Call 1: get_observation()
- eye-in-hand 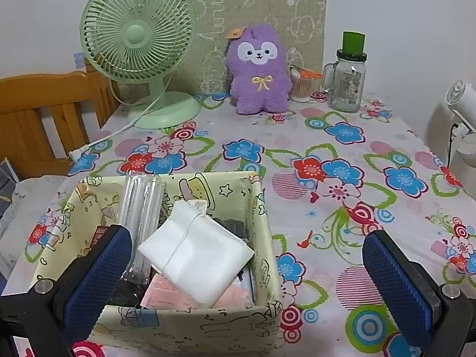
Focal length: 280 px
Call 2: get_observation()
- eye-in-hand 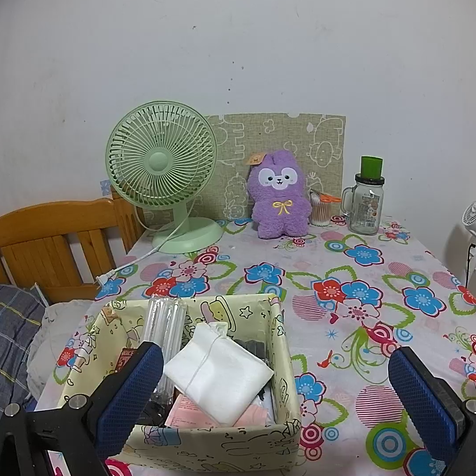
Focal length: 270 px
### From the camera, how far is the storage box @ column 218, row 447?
The camera depth at the storage box @ column 218, row 447 is 160 millimetres.

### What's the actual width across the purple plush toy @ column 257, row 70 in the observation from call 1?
The real width of the purple plush toy @ column 257, row 70 in the observation from call 1 is roughly 133 millimetres.

